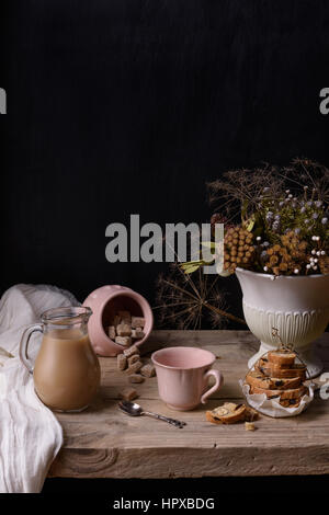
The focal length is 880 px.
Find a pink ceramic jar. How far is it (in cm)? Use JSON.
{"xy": [111, 307], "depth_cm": 143.1}
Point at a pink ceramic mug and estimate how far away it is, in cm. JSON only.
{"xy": [185, 376], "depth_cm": 116.9}
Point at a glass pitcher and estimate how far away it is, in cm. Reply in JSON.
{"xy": [63, 359], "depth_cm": 116.6}
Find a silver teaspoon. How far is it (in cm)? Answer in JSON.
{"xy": [140, 412], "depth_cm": 118.2}
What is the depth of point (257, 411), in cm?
119.2
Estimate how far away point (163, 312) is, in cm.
160.1
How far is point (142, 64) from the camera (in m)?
1.503
